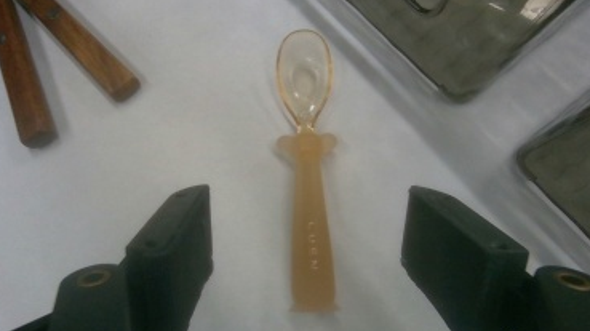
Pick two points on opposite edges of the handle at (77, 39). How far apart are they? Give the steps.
Physical span ≈ 1.3 cm
Opposite edges: (69, 48), (87, 30)
Span in the image = √((87 − 69)² + (48 − 30)²) = 25 px
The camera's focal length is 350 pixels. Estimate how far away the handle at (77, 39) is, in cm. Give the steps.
Distance = focal length × physical span ÷ span in the image = 350 × 1.3 ÷ 25 = 18.2 cm
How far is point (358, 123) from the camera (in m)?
0.172
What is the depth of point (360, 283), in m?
0.153
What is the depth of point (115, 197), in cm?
16.7
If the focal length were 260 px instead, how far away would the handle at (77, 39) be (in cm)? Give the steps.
Distance = focal length × physical span ÷ span in the image = 260 × 1.3 ÷ 25 = 13.5 cm
